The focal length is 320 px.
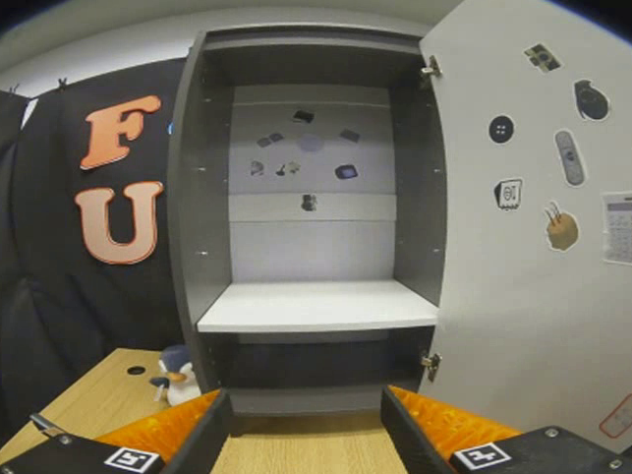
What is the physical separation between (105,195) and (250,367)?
682 millimetres

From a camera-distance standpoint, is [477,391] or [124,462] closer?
[124,462]

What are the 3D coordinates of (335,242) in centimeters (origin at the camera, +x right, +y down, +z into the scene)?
(4.5, 1.3, 70.9)

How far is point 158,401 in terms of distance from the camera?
58.1 centimetres

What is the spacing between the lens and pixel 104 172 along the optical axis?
0.747 m

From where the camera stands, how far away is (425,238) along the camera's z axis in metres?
0.525

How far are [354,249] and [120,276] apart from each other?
2.233ft

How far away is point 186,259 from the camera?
0.406m

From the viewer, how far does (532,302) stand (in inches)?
8.73

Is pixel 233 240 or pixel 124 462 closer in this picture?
pixel 124 462

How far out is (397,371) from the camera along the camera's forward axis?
1.951ft

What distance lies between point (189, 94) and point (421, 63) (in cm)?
39.6

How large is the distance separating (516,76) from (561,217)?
0.513 ft

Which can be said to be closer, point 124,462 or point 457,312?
point 124,462

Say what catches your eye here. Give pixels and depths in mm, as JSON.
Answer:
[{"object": "cabinet", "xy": [311, 208], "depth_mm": 695}]

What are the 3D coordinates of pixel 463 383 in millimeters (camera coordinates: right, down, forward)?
(195, 206, 328)

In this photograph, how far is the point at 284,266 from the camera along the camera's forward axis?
71.0 centimetres

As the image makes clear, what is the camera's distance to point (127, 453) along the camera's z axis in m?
0.057
